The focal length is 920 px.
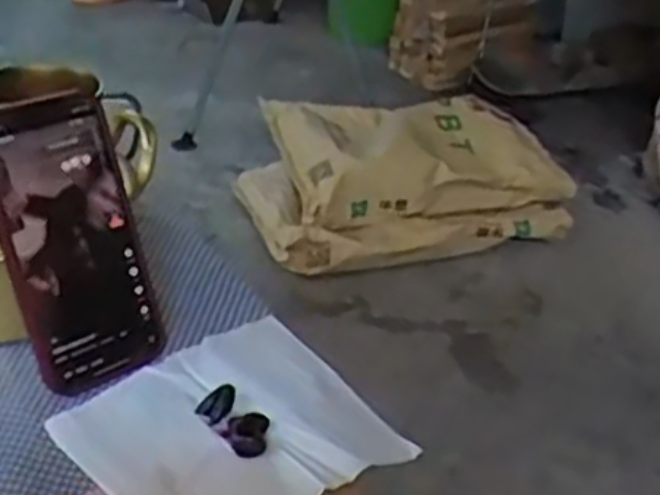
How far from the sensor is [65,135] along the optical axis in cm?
51.9

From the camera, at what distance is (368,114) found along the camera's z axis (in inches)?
98.67

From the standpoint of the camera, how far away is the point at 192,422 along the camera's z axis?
0.50 metres

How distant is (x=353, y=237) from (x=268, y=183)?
1.145 feet

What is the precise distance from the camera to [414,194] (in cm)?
232.3

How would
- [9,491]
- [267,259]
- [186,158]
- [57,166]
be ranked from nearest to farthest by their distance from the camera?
[9,491], [57,166], [267,259], [186,158]

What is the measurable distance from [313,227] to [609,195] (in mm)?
1033

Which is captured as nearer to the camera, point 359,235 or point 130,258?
point 130,258

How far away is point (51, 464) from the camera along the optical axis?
470 millimetres

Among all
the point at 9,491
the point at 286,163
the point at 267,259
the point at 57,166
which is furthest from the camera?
the point at 286,163

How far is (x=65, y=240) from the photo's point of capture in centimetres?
51.3

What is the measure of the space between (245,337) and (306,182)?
1660mm

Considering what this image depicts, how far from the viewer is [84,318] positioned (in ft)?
1.70

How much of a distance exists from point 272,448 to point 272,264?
5.668 ft

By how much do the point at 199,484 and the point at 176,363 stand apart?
10.0 cm

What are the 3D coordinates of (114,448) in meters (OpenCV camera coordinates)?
(-0.111, 0.103, 0.471)

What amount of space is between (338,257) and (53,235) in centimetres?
167.9

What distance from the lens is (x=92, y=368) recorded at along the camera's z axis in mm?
522

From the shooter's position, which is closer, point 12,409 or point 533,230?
point 12,409

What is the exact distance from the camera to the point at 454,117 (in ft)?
8.10

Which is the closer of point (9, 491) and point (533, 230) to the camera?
point (9, 491)

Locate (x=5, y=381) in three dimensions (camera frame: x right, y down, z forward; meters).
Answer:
(-0.185, 0.076, 0.521)

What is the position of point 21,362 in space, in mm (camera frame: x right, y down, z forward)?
(-179, 67, 531)
